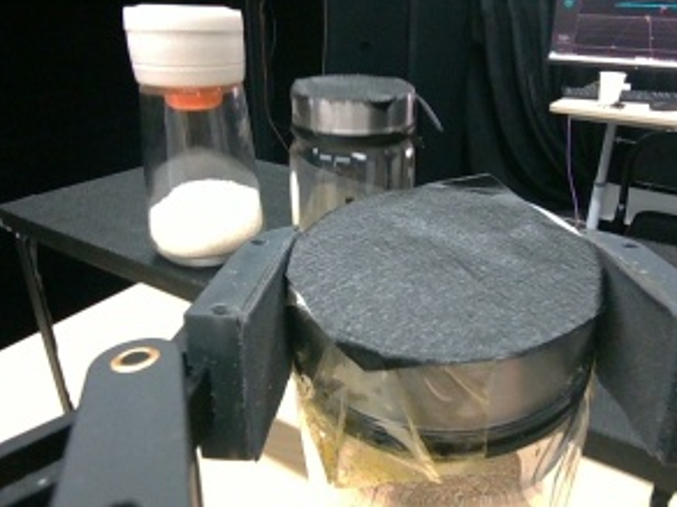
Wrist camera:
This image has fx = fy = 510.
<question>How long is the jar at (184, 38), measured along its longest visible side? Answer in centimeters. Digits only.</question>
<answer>13.4</answer>
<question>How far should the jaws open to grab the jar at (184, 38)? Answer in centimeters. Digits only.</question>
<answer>5.4</answer>
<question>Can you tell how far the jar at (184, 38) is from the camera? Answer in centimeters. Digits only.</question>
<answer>23.8</answer>
